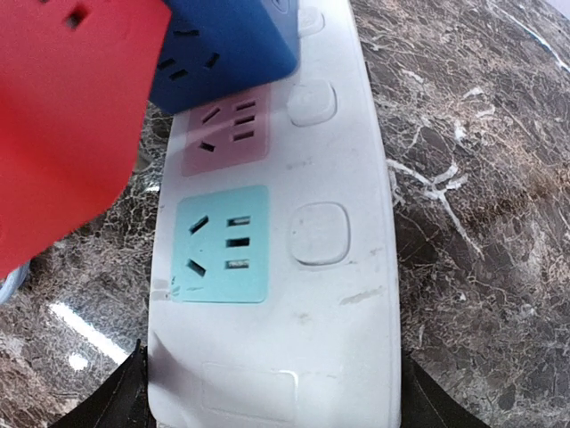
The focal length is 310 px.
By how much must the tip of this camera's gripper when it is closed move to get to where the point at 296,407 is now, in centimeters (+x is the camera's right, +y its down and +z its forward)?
(0.5, -0.3, -2.7)

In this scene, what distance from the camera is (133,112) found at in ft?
0.130

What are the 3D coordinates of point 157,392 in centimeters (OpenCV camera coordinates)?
(-3.9, 5.8, 8.2)

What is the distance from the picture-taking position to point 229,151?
97 millimetres

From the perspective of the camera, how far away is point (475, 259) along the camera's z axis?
144mm

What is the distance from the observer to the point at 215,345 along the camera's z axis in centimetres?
8.0

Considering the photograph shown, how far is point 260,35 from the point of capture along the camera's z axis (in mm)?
79

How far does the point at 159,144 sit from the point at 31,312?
12.6 cm

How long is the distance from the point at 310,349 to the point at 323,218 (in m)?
0.033

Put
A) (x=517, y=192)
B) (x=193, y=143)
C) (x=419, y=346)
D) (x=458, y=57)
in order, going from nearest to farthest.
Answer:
1. (x=193, y=143)
2. (x=419, y=346)
3. (x=517, y=192)
4. (x=458, y=57)

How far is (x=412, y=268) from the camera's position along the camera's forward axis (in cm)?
14.3

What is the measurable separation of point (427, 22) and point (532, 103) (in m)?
0.106

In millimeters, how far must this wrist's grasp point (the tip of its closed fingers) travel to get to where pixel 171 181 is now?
75

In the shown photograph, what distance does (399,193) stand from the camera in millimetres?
152

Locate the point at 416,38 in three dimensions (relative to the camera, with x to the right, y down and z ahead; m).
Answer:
(0.101, -0.127, 0.180)

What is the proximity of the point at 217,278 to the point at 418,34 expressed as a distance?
8.50 inches

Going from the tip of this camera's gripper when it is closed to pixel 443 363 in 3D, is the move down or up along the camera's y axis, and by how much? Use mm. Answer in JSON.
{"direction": "down", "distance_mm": 26}

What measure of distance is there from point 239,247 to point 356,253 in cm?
3.3

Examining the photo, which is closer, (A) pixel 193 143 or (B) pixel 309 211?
(B) pixel 309 211

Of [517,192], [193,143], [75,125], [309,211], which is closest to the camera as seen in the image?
[75,125]

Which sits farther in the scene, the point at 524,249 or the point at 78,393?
the point at 524,249

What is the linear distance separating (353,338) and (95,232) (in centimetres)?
14.0

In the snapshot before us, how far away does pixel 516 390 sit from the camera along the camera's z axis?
0.410ft

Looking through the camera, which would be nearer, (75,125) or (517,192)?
(75,125)

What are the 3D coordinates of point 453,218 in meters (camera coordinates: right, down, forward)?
(0.098, 0.002, 0.149)

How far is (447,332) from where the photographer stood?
5.31 inches

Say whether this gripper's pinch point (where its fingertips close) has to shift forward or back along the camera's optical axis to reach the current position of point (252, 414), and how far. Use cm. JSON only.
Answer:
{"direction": "back", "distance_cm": 2.4}
